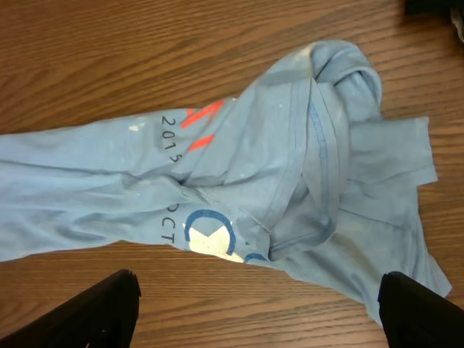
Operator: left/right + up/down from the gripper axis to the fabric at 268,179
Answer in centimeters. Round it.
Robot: It's 1 centimeter right and 6 centimeters down in the gripper's frame.
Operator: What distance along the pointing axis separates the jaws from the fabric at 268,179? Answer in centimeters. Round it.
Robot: Looks like 20 centimeters.
